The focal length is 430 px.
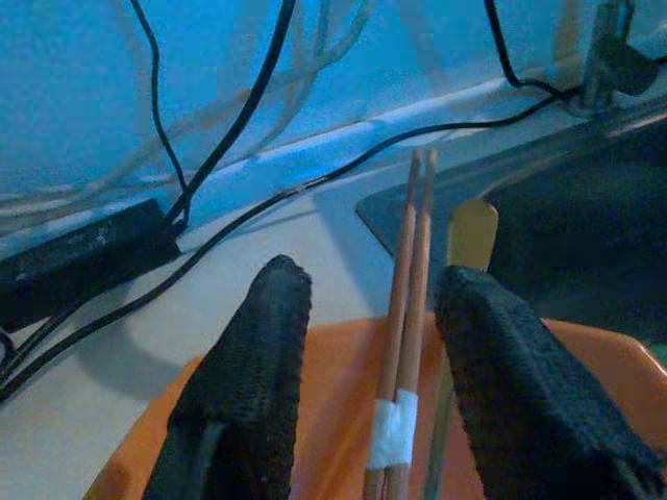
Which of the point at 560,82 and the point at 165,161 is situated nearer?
the point at 165,161

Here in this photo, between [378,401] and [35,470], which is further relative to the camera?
[35,470]

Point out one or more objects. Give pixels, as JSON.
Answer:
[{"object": "spoon", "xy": [467, 250]}]

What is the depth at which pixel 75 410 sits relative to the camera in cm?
23.8

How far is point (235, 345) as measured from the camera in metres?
0.068

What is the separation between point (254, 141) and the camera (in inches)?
14.06

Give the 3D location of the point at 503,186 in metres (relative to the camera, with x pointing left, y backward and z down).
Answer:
(-0.135, -0.344, -0.055)

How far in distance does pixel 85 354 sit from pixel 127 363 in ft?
0.116

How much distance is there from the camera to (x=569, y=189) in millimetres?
368

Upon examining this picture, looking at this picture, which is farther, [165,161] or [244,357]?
[165,161]

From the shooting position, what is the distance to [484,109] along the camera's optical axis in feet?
1.318

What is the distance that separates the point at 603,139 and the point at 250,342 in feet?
1.338

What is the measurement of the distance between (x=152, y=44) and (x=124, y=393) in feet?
0.738

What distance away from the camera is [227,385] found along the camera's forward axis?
61mm

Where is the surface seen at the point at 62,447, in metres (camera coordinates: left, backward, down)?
(0.146, -0.222, 0.101)

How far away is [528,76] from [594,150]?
9.8 centimetres

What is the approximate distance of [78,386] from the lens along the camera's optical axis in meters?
0.251

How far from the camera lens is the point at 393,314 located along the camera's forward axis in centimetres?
14.8
